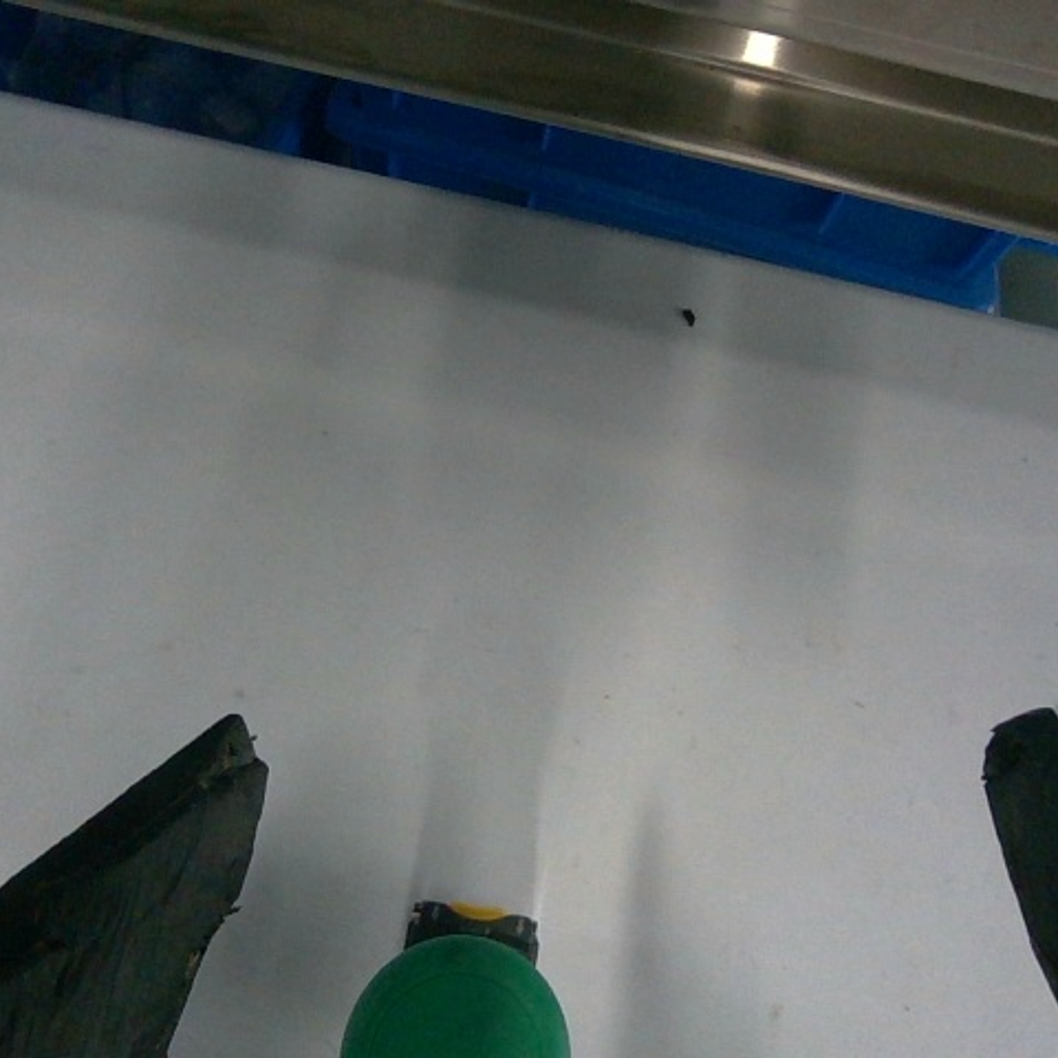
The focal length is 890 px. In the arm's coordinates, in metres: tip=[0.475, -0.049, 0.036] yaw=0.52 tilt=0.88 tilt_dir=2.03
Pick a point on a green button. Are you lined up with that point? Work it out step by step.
Green button: pixel (455, 999)
Where the gripper would land if lowered straight down: (553, 809)
Error right in the picture ≈ -0.020 m
Error up in the picture ≈ -0.035 m
Picture right, in the arm's axes = (cos(yaw), sin(yaw)) = (cos(0.52), sin(0.52)) = (0.868, 0.497)
Picture up, in the arm's axes = (-sin(yaw), cos(yaw)) = (-0.497, 0.868)
Move = error right × picture right + error up × picture up = -0.020 × (0.868, 0.497) + (-0.035) × (-0.497, 0.868) = (0.000, -0.040) m
New position = tip + move = (0.475, -0.049) + (0.000, -0.040) = (0.475, -0.089) m
Distance to move = √(0.000² + (-0.040)²) = 0.040 m
Lined up (within 0.02 m)? 0.040 ≥ 0.02, so no
